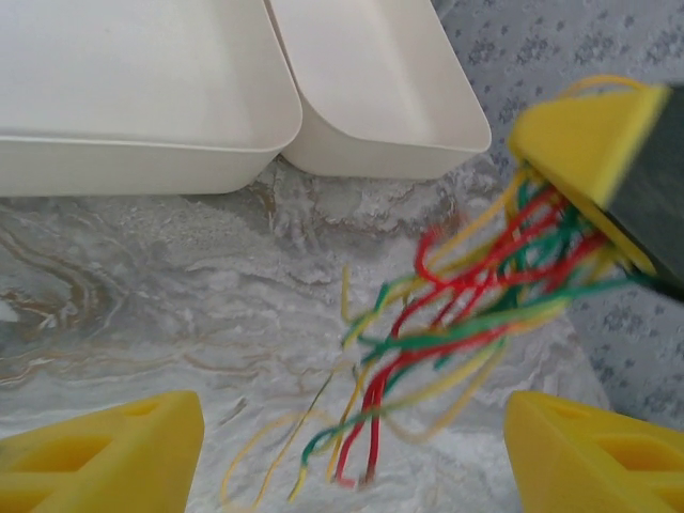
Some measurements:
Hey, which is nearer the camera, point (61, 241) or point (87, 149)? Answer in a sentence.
Point (87, 149) is nearer the lens.
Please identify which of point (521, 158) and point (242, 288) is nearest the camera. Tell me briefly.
Should be point (521, 158).
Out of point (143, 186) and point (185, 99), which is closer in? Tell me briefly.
Point (143, 186), I think.
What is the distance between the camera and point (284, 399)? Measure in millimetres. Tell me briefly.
Roughly 298 mm.
